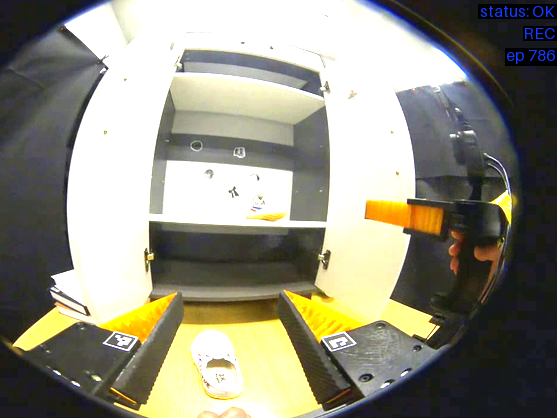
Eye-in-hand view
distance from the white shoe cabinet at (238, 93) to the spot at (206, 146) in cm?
24.5 centimetres

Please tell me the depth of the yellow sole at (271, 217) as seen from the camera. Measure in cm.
43.7 centimetres

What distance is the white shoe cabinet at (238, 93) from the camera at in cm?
47.4 centimetres

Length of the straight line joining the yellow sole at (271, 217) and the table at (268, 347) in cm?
35.8 centimetres

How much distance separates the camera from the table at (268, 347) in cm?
33.6 centimetres

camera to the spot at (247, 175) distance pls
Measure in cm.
68.0 centimetres

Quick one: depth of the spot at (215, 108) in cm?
56.2 centimetres

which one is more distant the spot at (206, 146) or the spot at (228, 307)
The spot at (206, 146)

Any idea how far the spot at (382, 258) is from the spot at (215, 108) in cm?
69.8 centimetres

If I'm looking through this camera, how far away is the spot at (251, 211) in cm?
49.3 centimetres

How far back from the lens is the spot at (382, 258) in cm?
33.0 centimetres

